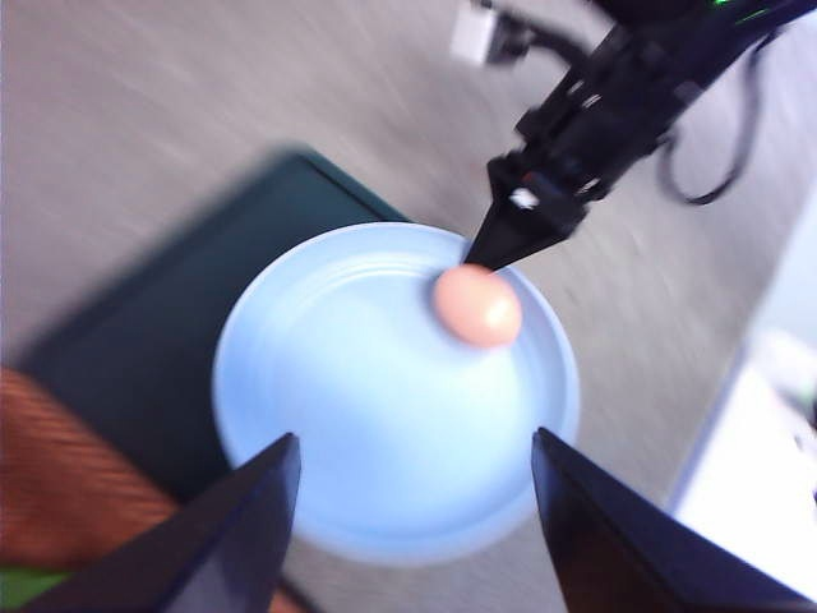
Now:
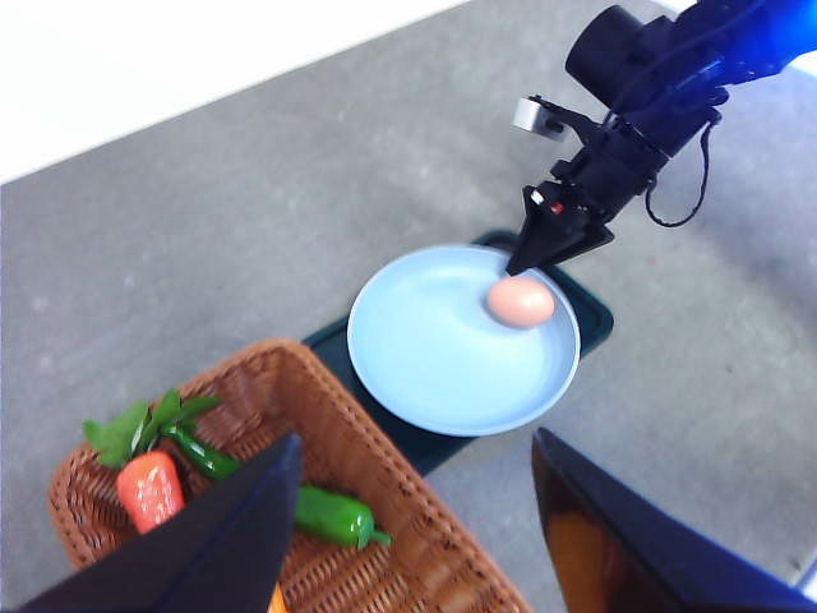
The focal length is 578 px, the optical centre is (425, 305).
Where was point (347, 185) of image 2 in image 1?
[76, 104]
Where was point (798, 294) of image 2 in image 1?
[639, 198]
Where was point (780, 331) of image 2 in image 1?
[623, 244]
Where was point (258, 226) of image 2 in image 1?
out of view
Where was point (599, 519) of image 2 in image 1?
on the gripper
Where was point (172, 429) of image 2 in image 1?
out of view
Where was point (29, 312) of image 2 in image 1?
out of view
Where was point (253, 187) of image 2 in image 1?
out of view
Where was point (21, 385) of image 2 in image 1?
out of view
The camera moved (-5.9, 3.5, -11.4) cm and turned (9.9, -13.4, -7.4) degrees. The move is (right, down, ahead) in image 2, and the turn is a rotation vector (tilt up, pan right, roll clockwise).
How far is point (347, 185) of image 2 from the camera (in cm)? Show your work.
Match in image 1: (76, 104)
Lens distortion: small
Without the rotation = (76, 104) rotated by (-9.9, 13.4, 7.4) degrees = (269, 195)
Parallax in x = 269 - 347 = -78 px
Pixels from centre = 269 - 425 = -156 px
Depth = (focal length × move right - pixels from centre × move ahead) / parallax = (578 × (-5.9) - (-156) × (-11.4)) / (-78) = (-3410.2 - 1778.4) / (-78) = -5188.6 / (-78) = 66.5 cm
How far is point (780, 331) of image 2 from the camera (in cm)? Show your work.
Match in image 1: (623, 244)
Lens distortion: small
Without the rotation = (623, 244) rotated by (-9.9, 13.4, 7.4) degrees = (791, 382)
Parallax in y = 382 - 331 = 51 px
Pixels from centre = 382 - 305 = 77 px
Depth = (focal length × move down - pixels from centre × move ahead) / parallax = (578 × 3.5 - 77 × (-11.4)) / 51 = (2023 - (-877.8)) / 51 = 2900.8 / 51 = 56.9 cm
